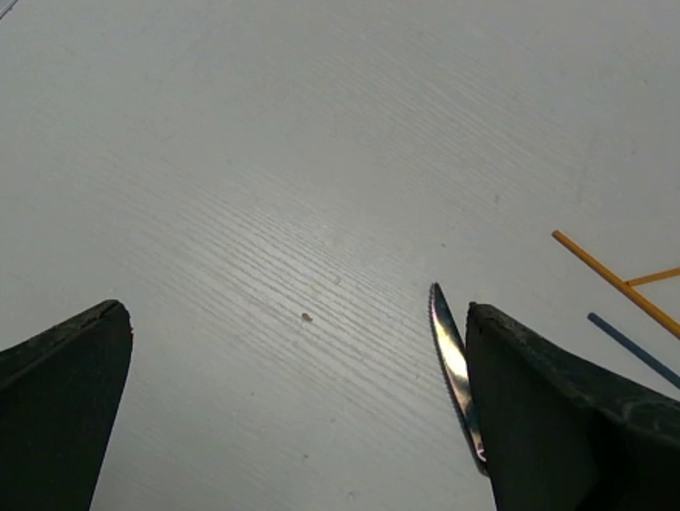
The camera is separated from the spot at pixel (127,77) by 0.37 m.
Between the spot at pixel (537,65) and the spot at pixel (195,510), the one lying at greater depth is the spot at pixel (537,65).
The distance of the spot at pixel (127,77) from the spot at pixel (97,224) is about 0.09 m.
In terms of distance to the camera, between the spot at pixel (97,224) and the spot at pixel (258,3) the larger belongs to the spot at pixel (258,3).
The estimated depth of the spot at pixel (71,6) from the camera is 0.37 m.
